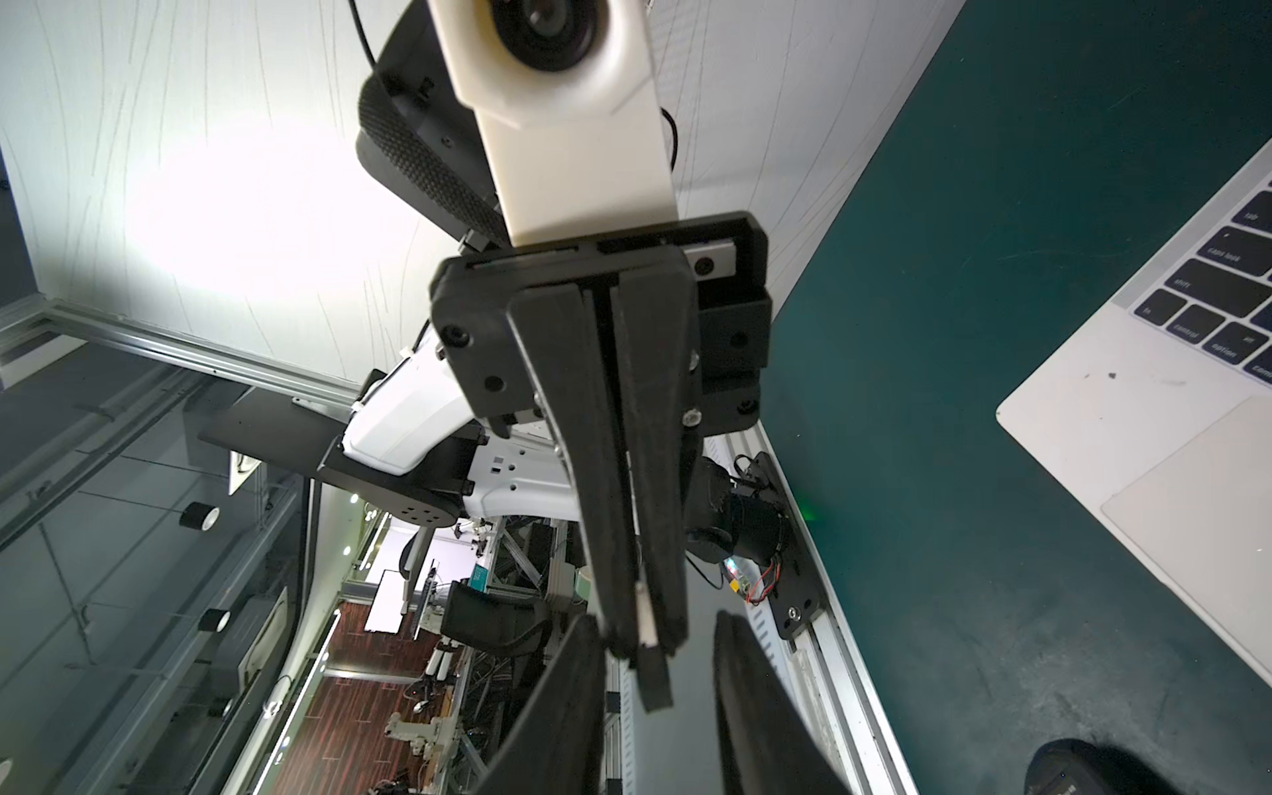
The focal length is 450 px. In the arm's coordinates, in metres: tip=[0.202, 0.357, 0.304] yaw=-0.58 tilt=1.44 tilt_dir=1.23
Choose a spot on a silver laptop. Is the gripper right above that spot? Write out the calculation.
Silver laptop: pixel (1141, 415)
Where the gripper would land: (647, 643)
Offset right in the picture ≈ 0.067 m
Offset up in the picture ≈ 0.143 m
Picture right, in the arm's axes = (cos(yaw), sin(yaw)) = (cos(-0.58), sin(-0.58)) = (0.836, -0.548)
Picture up, in the arm's axes = (-sin(yaw), cos(yaw)) = (0.548, 0.836)
Move = offset right · picture right + offset up · picture up = 0.067 · (0.836, -0.548) + 0.143 · (0.548, 0.836) = (0.134, 0.083) m
Goal = tip + move = (0.202, 0.357) + (0.134, 0.083) = (0.336, 0.440) m
Length of the move = √(0.134² + 0.083²) = 0.158 m
Lined up (within 0.02 m)? 0.158 ≥ 0.02, so no
